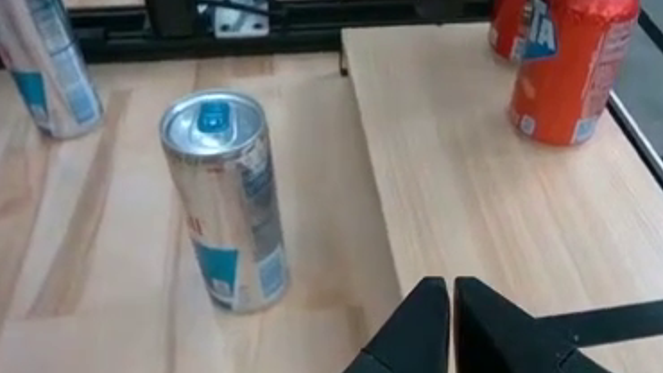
Does the drink can at (215, 131) have a width larger than 11 cm? (Y/N)
N
Destination is the drink can at (215, 131). Moving the orange can at (509, 22) there: closer to the camera or farther from the camera?
closer
Which way, left or right, should the orange can at (509, 22) be dragged across the image to reach the drink can at (215, 131)?
left
If the robot picked up the drink can at (215, 131), which horizontal direction would it need to carry it to reach the red can at (585, 8)?
right
To drag the red can at (585, 8) across to the drink can at (215, 131), does it go up or down in the image?
down
With the orange can at (509, 22) as the reference, is the drink can at (215, 131) down or up on screen?
down
